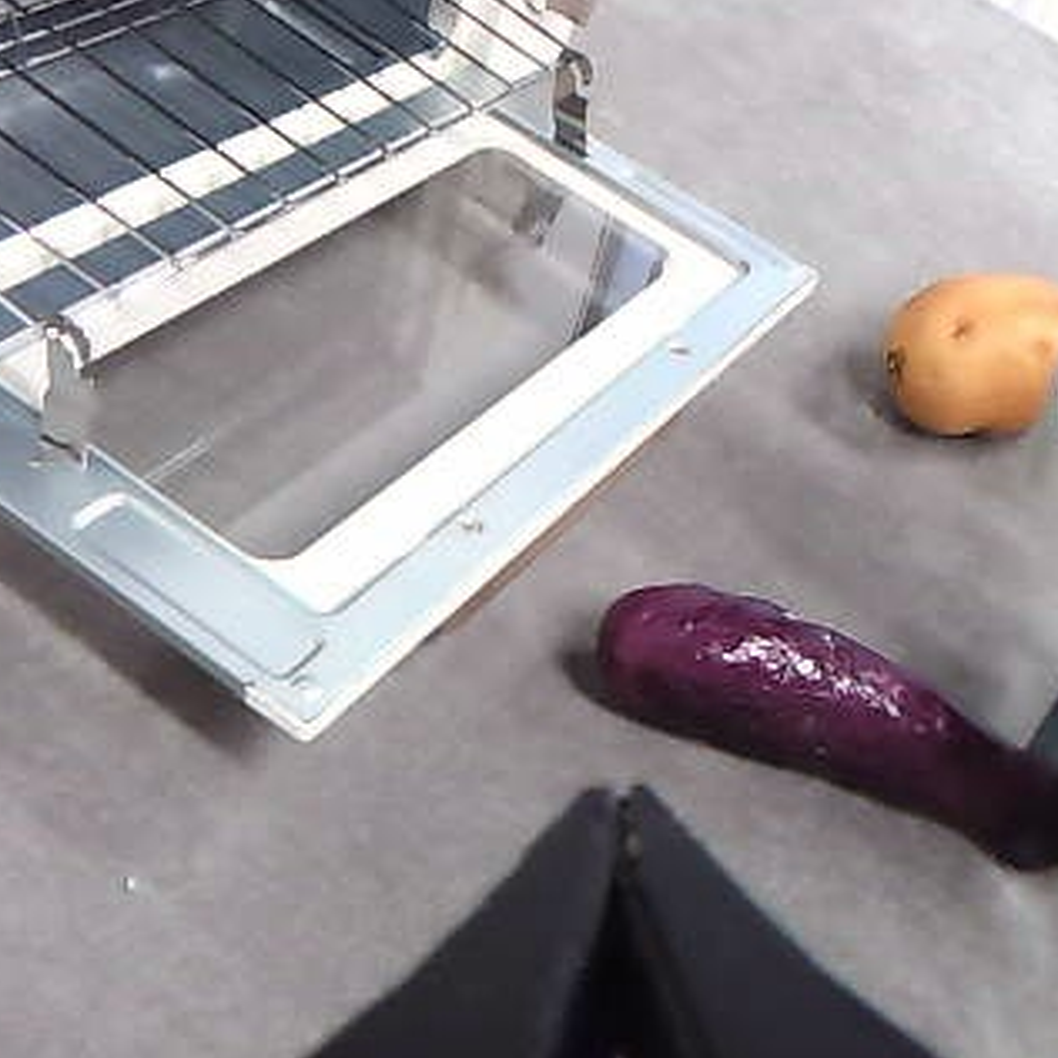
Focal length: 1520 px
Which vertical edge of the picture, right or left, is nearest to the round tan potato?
right
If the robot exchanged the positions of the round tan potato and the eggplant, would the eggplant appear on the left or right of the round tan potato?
right
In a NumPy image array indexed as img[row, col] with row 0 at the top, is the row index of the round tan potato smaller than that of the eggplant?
yes
